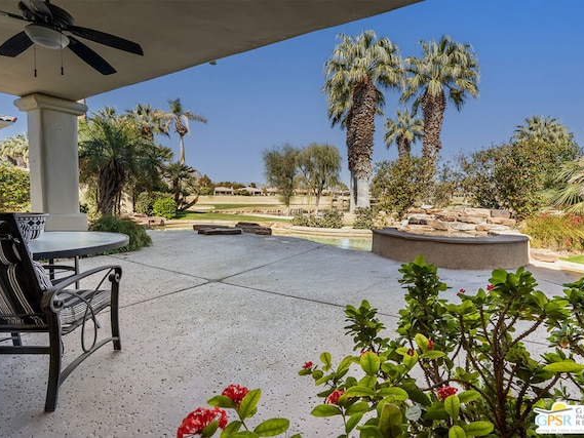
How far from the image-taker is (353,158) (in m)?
14.9

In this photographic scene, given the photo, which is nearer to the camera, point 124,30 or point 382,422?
point 382,422

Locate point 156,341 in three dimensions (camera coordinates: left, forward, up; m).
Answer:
(0.92, 2.29, -0.83)

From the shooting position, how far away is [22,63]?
4.19 m

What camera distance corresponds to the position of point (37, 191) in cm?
560

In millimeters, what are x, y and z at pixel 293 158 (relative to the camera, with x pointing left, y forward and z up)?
(-63, 17127, 3112)

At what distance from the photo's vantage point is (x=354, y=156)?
14804 millimetres

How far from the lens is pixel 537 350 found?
6.71 ft

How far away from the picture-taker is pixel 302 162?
676 inches

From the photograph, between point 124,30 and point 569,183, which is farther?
point 569,183

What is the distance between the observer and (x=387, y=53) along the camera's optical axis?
44.7 feet

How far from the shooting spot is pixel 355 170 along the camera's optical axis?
14.9 m

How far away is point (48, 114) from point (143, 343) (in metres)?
5.13

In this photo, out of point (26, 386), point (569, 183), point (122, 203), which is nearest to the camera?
point (26, 386)

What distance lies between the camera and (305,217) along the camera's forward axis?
47.8 feet

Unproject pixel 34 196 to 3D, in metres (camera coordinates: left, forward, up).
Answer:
(4.27, 5.65, 0.38)

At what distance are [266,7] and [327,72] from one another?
12758 mm

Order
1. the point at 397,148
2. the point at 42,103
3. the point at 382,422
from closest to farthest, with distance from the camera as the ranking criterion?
the point at 382,422 < the point at 42,103 < the point at 397,148

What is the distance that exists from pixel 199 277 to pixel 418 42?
14.0 meters

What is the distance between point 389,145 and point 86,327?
71.1 ft

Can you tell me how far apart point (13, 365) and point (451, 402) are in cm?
242

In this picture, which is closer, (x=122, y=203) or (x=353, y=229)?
(x=353, y=229)

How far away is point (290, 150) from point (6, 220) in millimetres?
16205
